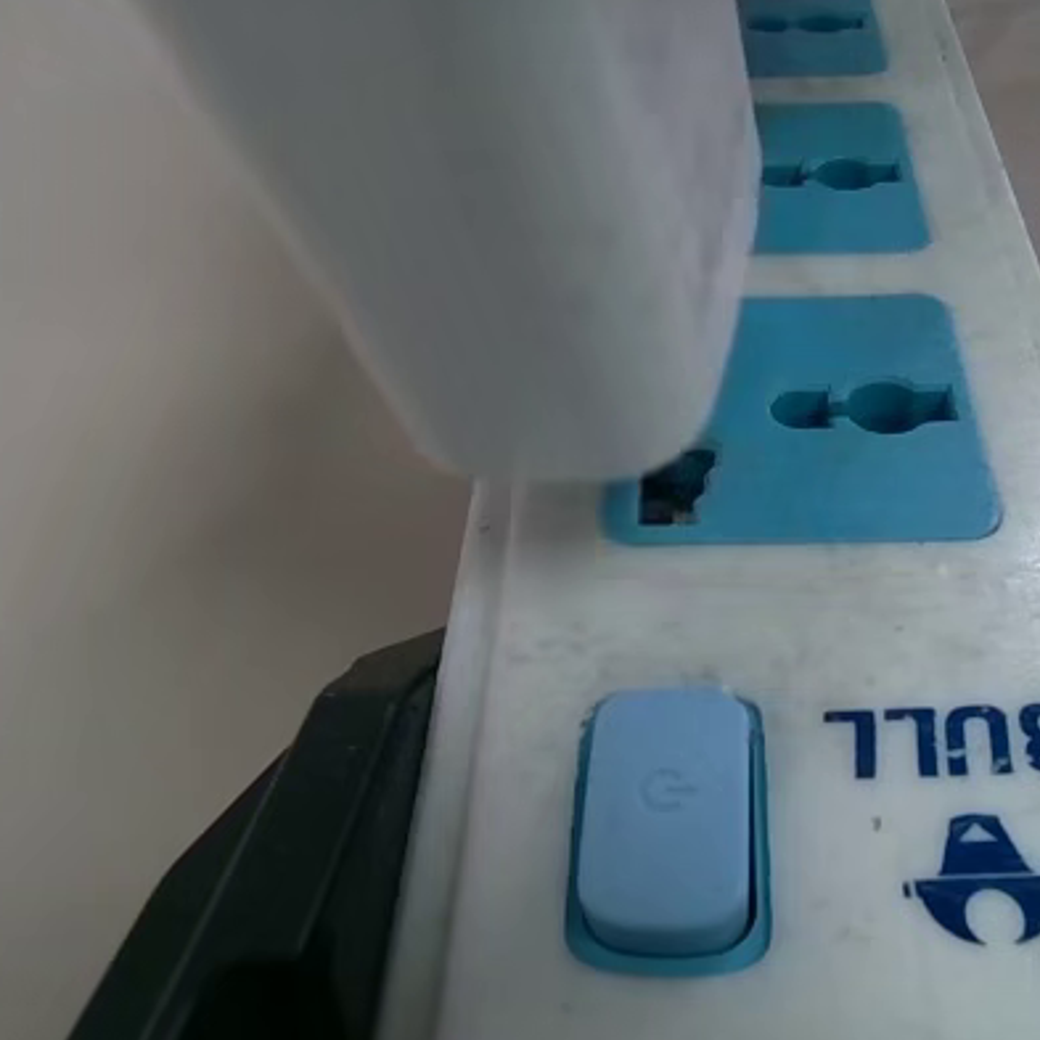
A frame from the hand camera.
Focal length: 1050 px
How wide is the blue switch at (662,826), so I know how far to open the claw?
roughly 0.012 m
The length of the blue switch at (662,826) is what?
roughly 0.018 m
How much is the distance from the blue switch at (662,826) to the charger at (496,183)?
roughly 0.039 m
